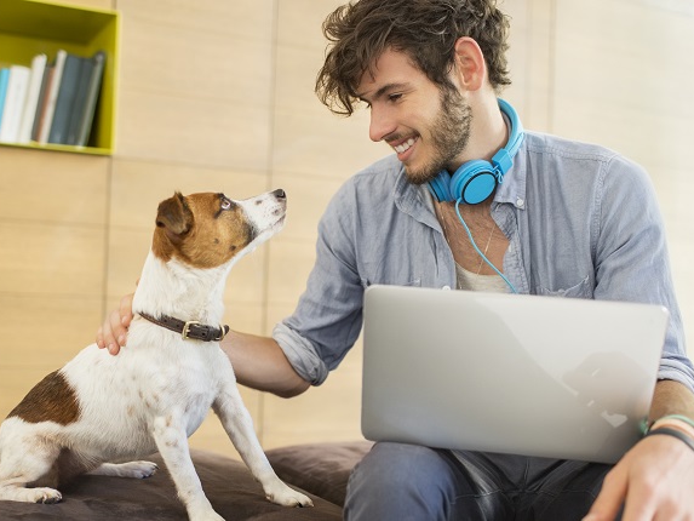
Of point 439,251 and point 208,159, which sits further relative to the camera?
point 208,159

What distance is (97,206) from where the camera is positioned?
3.37 metres

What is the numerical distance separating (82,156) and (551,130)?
2.40 meters

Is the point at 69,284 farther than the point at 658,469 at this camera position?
Yes

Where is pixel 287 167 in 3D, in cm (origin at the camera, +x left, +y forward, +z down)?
(26, 377, -41)

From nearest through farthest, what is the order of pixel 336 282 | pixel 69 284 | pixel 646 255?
pixel 646 255 → pixel 336 282 → pixel 69 284

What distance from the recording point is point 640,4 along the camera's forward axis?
481 cm

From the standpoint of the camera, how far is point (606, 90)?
4.69 m

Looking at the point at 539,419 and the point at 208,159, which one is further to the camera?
the point at 208,159

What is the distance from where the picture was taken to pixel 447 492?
129 centimetres

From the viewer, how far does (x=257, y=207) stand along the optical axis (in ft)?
5.99

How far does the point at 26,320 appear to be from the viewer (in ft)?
10.6

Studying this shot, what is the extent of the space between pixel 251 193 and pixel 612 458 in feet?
8.68

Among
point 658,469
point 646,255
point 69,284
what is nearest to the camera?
point 658,469

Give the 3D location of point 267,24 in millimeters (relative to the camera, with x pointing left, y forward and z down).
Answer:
(351, 3723, -1035)

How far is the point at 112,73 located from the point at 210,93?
1.41 ft

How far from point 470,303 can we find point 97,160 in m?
2.52

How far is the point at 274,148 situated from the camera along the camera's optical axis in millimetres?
3743

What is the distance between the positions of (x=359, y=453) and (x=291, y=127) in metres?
2.02

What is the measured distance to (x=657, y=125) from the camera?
4.87m

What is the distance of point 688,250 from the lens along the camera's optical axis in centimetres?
496

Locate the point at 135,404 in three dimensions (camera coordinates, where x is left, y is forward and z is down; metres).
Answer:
(0.40, 1.60, 0.27)

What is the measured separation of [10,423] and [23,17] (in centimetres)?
220
